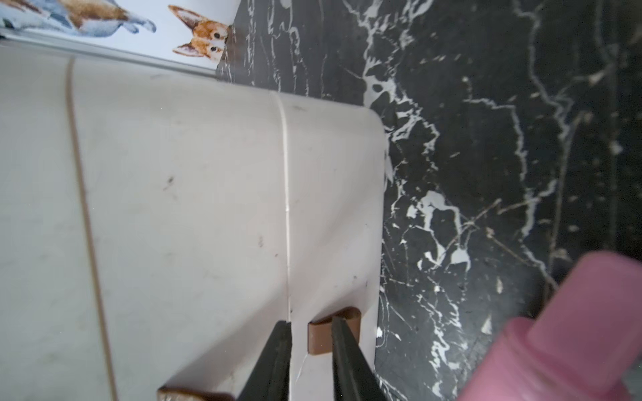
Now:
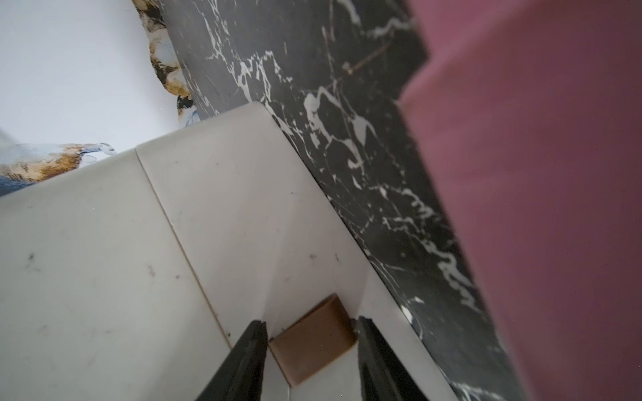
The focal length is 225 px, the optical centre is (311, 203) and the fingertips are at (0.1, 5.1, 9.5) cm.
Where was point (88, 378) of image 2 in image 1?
[192, 307]
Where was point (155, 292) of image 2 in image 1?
[258, 260]
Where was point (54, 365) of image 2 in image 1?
[168, 289]
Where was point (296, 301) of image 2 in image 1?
[333, 302]
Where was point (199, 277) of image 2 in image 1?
[288, 262]
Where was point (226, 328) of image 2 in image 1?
[291, 306]
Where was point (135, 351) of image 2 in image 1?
[228, 299]
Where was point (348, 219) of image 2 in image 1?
[387, 264]
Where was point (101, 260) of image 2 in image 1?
[224, 214]
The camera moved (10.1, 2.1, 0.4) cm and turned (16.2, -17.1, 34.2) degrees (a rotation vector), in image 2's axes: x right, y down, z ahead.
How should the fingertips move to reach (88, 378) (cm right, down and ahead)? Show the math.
Same point in image 1: (192, 307)
Lens distortion: small
Corrected for the turn = (192, 307) rotated by (-16.2, 17.1, -34.2) degrees = (356, 425)
Parallax in x = 356 - 88 = 268 px
Pixels from centre = 356 - 311 = 45 px
Depth = (focal length * move right - pixels from centre * move ahead) / parallax = (225 * 10.1 - 45 * 0.4) / 268 = (2272.5 - 18) / 268 = 2254.5 / 268 = 8.4 cm
Right of the camera ~ -8.4 cm
Down from the camera ~ 6.1 cm
Offset = (right, down, depth) - fingertips = (-8.4, 6.1, 8.4) - (0.1, 5.1, 9.5) = (-8.5, 1.0, -1.1) cm
If I closed now, would that point be between the fingertips? no
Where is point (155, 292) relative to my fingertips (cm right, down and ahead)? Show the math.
Same point in image 1: (258, 260)
Lens distortion: small
Corrected for the turn = (258, 260) rotated by (-16.2, 17.1, -34.2) degrees = (387, 334)
Parallax in x = 387 - 155 = 232 px
Pixels from centre = 387 - 311 = 76 px
Depth = (focal length * move right - pixels from centre * move ahead) / parallax = (225 * 10.1 - 76 * 0.4) / 232 = (2272.5 - 30.4) / 232 = 2242.1 / 232 = 9.7 cm
Right of the camera ~ -6.7 cm
Down from the camera ~ 3.6 cm
Offset = (right, down, depth) - fingertips = (-6.7, 3.6, 9.7) - (0.1, 5.1, 9.5) = (-6.8, -1.5, 0.2) cm
If I closed now, would that point be between the fingertips? no
